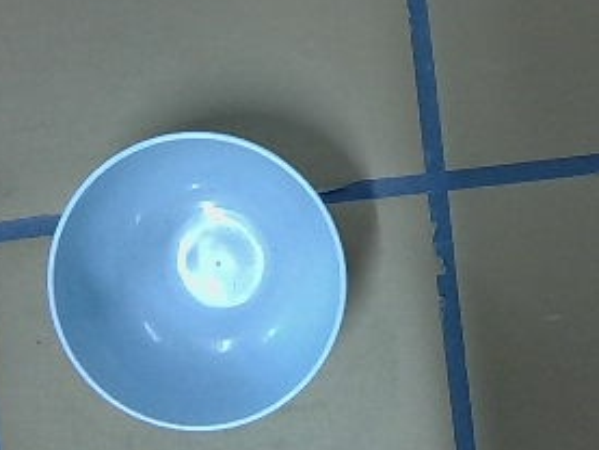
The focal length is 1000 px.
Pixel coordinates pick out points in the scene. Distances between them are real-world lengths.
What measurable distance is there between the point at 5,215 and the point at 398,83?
0.690ft

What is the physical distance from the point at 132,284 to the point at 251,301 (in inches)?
2.32

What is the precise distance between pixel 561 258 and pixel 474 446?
10.4 centimetres

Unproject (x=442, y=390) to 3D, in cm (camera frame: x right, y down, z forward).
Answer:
(7.2, 8.3, 51.0)

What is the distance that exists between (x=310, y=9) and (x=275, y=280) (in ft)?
0.445

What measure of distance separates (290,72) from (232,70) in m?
0.029

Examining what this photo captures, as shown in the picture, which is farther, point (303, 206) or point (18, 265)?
point (18, 265)

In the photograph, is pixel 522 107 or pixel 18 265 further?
pixel 18 265

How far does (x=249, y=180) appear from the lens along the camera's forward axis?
482mm

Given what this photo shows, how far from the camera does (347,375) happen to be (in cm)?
51.6

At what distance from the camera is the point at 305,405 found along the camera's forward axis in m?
0.520

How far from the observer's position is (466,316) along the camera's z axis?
0.504m

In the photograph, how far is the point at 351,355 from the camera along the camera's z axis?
1.687ft

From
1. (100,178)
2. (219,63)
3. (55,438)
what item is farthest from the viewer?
(55,438)

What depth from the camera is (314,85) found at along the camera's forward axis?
0.498 metres

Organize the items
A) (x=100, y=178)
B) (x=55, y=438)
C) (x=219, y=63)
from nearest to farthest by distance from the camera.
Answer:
(x=100, y=178)
(x=219, y=63)
(x=55, y=438)

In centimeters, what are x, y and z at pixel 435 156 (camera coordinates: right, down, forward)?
(6.8, -3.4, 49.6)

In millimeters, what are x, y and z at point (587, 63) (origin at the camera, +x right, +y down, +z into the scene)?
(142, -79, 482)

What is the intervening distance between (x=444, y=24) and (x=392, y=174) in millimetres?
79

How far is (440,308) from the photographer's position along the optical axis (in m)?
0.506

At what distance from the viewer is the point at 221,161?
47.6cm

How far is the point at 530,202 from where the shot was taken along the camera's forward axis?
1.619 feet

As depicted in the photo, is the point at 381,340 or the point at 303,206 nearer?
the point at 303,206
